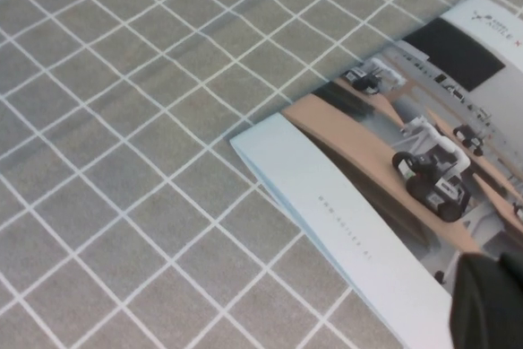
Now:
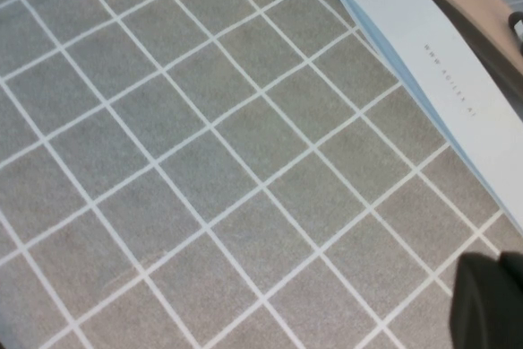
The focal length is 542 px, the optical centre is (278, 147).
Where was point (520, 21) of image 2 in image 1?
[403, 161]
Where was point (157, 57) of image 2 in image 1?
[68, 242]
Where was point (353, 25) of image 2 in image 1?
[255, 181]
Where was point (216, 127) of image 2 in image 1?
[127, 306]
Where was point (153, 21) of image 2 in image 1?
[64, 205]
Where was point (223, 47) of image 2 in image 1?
[132, 221]
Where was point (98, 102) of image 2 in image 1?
[12, 297]
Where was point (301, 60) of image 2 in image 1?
[208, 223]
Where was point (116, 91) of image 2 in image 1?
[29, 282]
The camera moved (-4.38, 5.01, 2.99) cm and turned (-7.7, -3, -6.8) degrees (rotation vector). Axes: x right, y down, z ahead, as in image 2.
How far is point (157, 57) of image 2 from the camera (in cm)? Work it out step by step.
Same point in image 1: (68, 242)
Lens distortion: small
Corrected for the turn = (68, 242) rotated by (7.7, 3, 6.8) degrees = (97, 144)
Parallax in y = 144 − 57 = 87 px
Pixels from centre = 144 − 147 = -3 px
Depth = (focal length × move down − pixels from centre × move ahead) / parallax = (542 × 5.01 − (-3) × 2.99) / 87 = (2715.42 − (-8.97)) / 87 = 2724.39 / 87 = 31.3 cm
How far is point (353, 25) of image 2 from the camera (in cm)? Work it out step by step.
Same point in image 1: (255, 181)
Lens distortion: small
Corrected for the turn = (255, 181) rotated by (7.7, 3, 6.8) degrees = (284, 107)
Parallax in y = 107 − 25 = 82 px
Pixels from centre = 107 − 147 = -40 px
Depth = (focal length × move down − pixels from centre × move ahead) / parallax = (542 × 5.01 − (-40) × 2.99) / 82 = (2715.42 − (-119.6)) / 82 = 2835.02 / 82 = 34.6 cm
